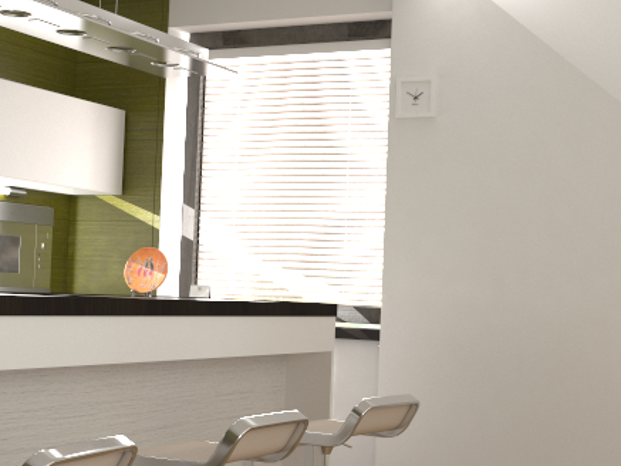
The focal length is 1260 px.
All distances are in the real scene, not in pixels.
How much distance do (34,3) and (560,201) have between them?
8.38 ft

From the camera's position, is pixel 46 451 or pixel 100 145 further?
pixel 100 145

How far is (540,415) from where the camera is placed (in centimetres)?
531

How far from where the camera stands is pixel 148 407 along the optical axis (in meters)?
4.27

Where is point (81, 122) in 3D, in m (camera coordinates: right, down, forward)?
(-1.11, -0.53, 6.06)

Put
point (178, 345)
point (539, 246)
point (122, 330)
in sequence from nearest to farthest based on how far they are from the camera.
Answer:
point (122, 330) → point (178, 345) → point (539, 246)

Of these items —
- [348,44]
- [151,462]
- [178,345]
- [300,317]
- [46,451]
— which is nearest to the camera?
[46,451]

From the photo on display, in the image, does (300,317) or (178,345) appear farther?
(300,317)

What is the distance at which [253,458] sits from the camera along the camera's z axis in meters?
3.48

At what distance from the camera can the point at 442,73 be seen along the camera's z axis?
18.3 feet

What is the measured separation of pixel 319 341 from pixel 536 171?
1205 millimetres

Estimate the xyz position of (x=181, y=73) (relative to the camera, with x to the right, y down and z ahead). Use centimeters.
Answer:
(-49, -61, 477)

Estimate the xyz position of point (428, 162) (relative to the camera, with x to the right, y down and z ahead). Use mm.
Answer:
(516, -309, 5593)

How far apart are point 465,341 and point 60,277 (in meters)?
2.21

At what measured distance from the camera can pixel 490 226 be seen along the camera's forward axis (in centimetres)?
545

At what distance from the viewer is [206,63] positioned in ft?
14.9

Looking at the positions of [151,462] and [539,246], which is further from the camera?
[539,246]

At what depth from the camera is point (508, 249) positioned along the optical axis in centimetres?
542

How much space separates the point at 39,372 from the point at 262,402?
4.86 ft

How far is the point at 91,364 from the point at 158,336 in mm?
367

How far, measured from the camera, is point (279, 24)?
6.20 metres

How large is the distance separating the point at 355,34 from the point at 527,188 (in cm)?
123

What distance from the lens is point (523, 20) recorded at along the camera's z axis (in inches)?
215
